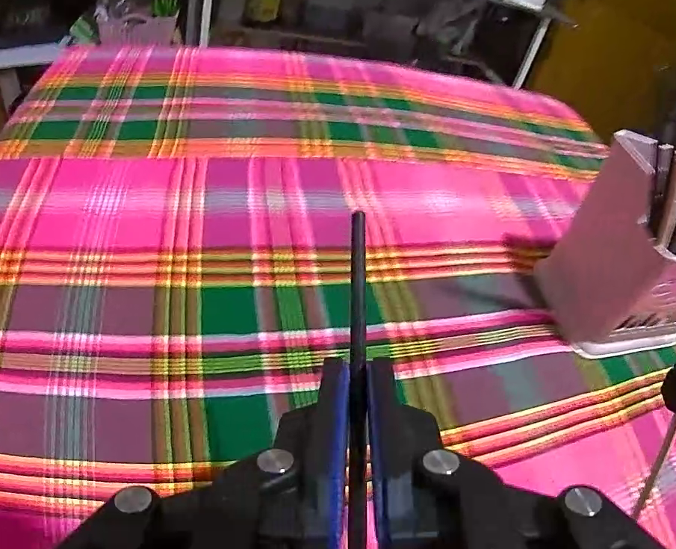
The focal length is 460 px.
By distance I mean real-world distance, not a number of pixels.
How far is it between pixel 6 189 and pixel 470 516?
383mm

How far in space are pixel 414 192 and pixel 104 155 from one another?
0.888 ft

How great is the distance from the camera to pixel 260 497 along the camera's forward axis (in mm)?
74

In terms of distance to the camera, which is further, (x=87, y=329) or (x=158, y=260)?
(x=158, y=260)

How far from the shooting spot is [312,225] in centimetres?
33.8

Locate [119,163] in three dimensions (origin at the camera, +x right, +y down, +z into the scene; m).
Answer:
(-0.181, -0.089, 0.342)

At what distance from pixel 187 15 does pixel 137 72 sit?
2.398 feet

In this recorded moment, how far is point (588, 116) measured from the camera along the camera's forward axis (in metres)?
1.62

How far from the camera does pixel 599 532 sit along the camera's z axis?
0.06m

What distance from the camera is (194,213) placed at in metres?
0.32

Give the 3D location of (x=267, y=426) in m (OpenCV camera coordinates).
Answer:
(-0.038, 0.081, 0.236)

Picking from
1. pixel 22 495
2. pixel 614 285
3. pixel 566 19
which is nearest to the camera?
pixel 22 495

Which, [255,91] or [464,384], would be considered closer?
[464,384]

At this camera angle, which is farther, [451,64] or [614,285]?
[451,64]

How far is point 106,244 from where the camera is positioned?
28.6cm

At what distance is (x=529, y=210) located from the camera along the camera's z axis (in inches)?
16.31

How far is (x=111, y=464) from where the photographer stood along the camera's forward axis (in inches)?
7.90

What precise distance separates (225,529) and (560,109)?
753 millimetres

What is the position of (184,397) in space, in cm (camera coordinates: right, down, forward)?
(-8.4, 6.8, 23.5)

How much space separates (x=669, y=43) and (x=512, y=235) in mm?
1820

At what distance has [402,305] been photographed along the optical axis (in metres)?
0.31

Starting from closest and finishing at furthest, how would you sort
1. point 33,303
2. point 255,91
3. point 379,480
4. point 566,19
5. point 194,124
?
point 379,480
point 33,303
point 194,124
point 255,91
point 566,19

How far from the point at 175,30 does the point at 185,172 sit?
939mm
